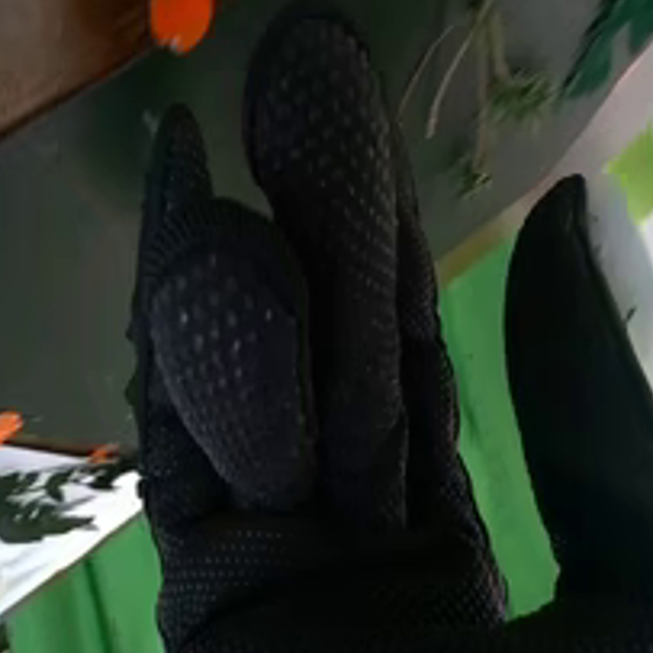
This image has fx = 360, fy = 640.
the flowered sprig at [487, 72] depth (from camera): 17.7 cm
deeper of pixel [426, 152] and pixel [461, 165]: pixel [461, 165]
viewer distance to pixel [641, 204]: 239.3 cm
camera-to-pixel [20, 638] distance: 116.8 cm
pixel [651, 59] distance from viewpoint: 30.8 cm
